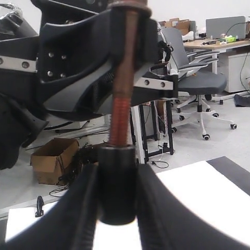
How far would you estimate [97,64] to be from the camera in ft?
0.398

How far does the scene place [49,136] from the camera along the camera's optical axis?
3.117 m

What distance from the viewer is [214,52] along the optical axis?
118.42 inches

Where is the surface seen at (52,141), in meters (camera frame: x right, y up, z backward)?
(-0.685, -0.160, -2.407)

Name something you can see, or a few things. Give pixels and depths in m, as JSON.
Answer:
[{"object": "short black cylindrical sleeve", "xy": [116, 185], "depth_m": 0.109}]

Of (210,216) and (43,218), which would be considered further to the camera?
(210,216)

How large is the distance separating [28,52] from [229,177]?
0.700 metres

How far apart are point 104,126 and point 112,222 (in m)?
3.046

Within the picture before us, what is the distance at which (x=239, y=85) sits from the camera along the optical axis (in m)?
3.553

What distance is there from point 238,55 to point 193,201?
323.2cm

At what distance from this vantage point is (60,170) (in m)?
2.066

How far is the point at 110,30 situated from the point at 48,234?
3.31 inches

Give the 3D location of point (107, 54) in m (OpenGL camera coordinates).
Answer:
(-0.008, 0.031, -0.113)

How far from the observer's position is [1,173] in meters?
2.464

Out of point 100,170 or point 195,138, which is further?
point 195,138

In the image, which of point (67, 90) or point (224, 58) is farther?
point (224, 58)

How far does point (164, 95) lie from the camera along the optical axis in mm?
219

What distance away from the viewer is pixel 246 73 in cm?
350.1
